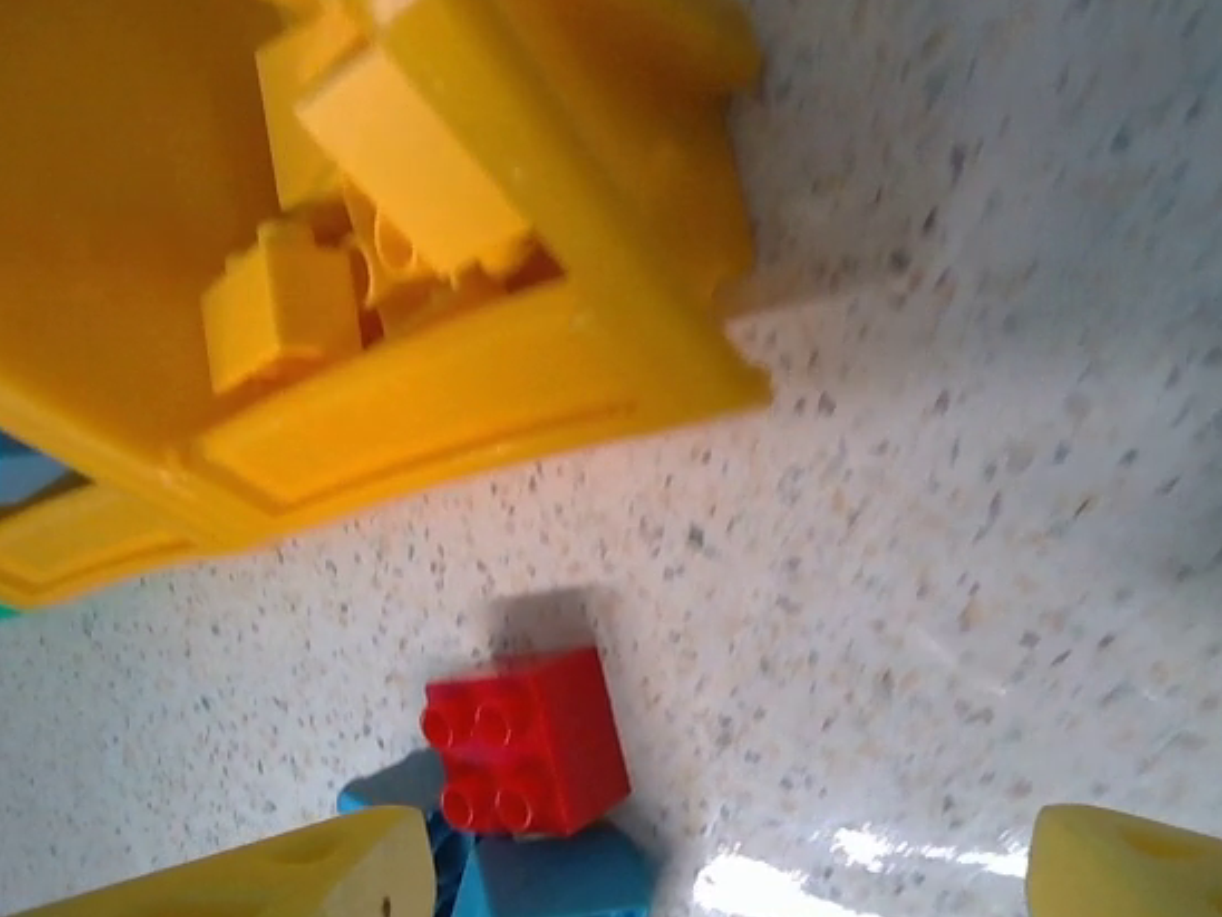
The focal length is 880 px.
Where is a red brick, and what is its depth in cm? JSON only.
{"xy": [522, 739], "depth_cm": 16.3}
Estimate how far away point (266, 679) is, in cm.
24.3
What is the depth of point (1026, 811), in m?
0.14
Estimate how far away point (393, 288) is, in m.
0.15
